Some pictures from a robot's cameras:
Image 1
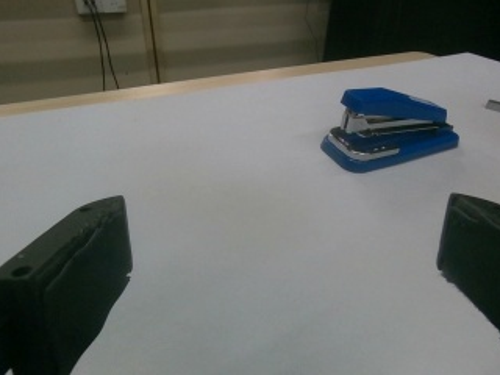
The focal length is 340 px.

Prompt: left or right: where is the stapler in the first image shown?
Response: Right.

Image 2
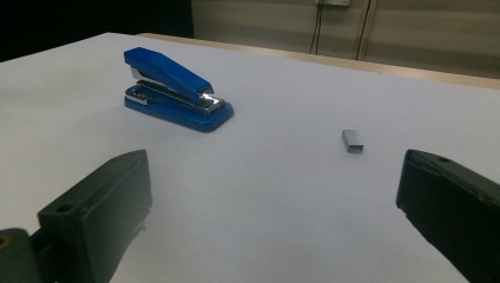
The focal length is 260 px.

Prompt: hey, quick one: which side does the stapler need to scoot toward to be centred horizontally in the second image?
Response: Right.

